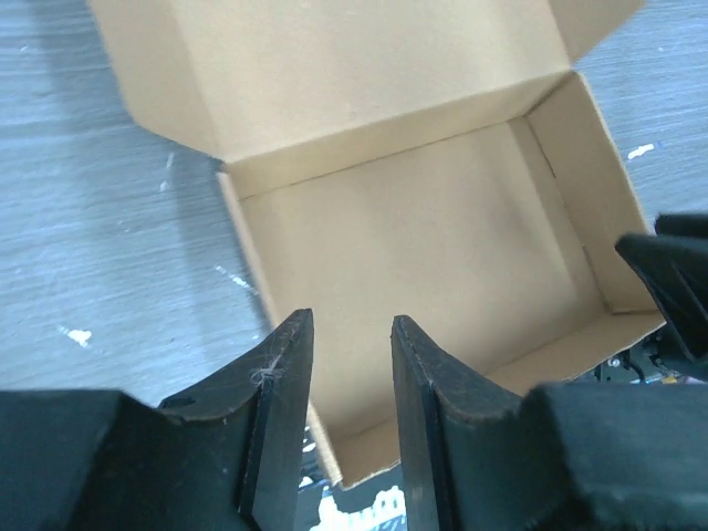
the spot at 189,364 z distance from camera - 31 cm
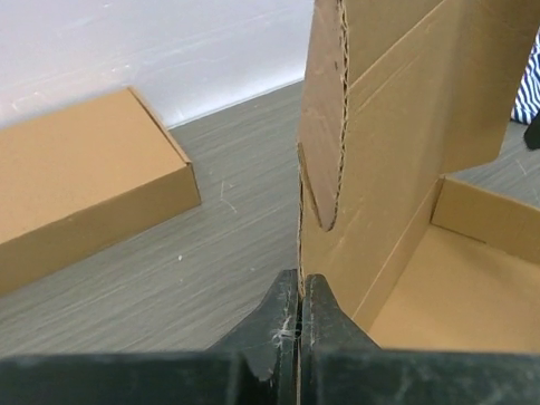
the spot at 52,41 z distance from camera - 50 cm
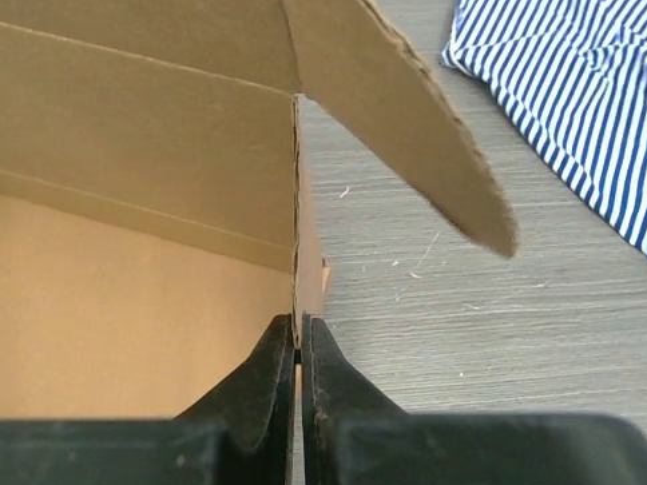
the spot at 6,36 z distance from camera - 16 cm
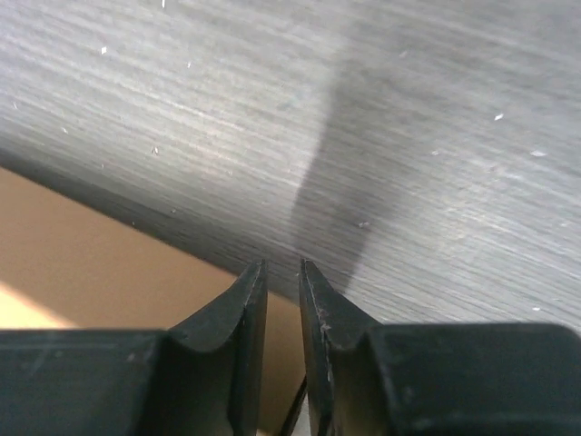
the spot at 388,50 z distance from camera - 14 cm
